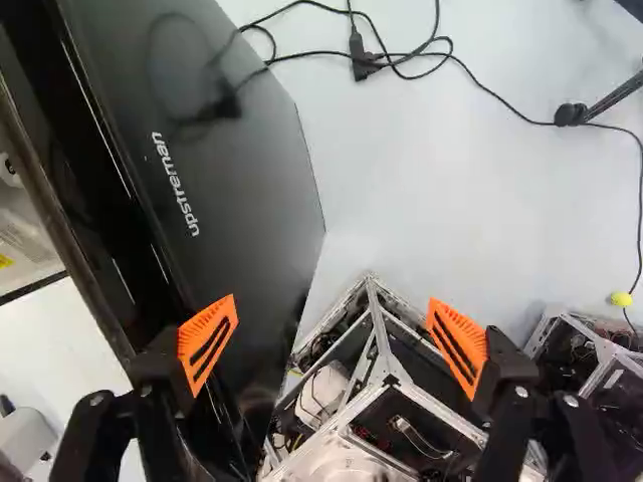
Point <523, 13> is at a depth of 27.5 in.
Looking through the camera, point <558, 64> is about 29.0 in away.
The depth of point <360, 337> is 27.3 in.
In camera coordinates, point <503, 42> has a depth of 28.6 in.
From the lens, point <376, 154> is about 33.4 in away.
The distance from point <360, 239> to point <376, 154> is 12.4 in.
The estimated distance from point <558, 64> to point <523, 13> is 7.6 in.
